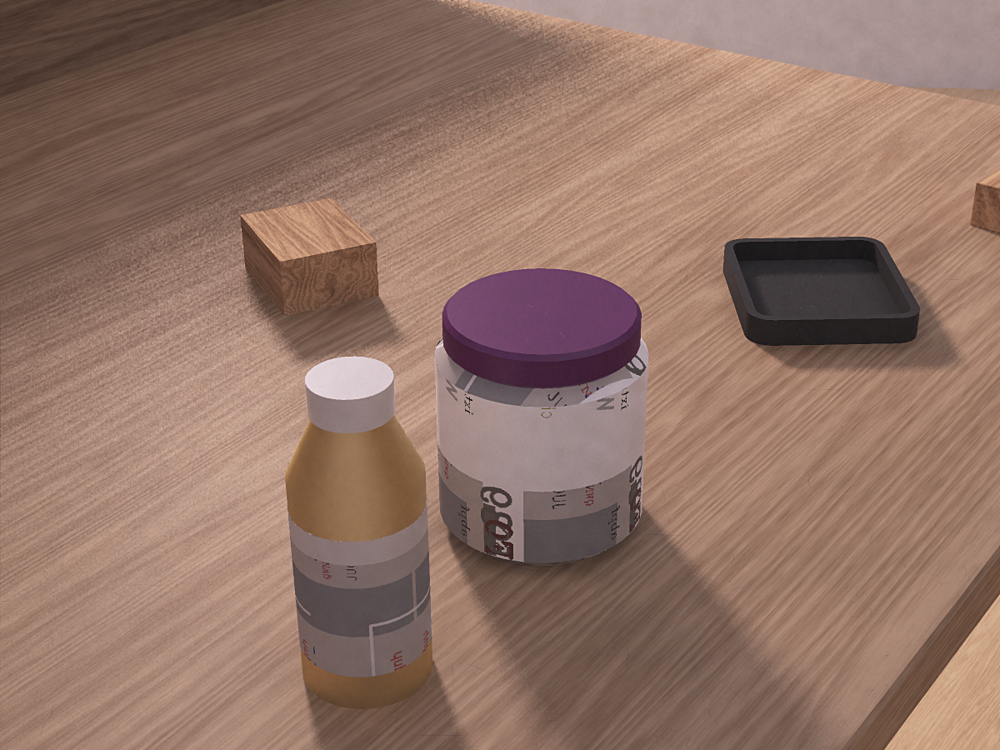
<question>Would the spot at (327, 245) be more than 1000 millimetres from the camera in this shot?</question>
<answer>No.</answer>
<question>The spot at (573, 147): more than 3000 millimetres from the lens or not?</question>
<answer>No.</answer>
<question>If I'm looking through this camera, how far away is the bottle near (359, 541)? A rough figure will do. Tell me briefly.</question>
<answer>Around 536 millimetres.</answer>
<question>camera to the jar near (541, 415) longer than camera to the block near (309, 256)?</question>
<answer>No.</answer>
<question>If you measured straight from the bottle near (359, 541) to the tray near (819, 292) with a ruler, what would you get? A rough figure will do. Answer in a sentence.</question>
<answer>I'd say 406 millimetres.</answer>
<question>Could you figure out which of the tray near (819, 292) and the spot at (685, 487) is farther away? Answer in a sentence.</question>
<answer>That would be the tray near (819, 292).</answer>
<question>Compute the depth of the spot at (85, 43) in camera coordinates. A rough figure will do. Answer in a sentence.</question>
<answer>I'd estimate 1210 millimetres.</answer>
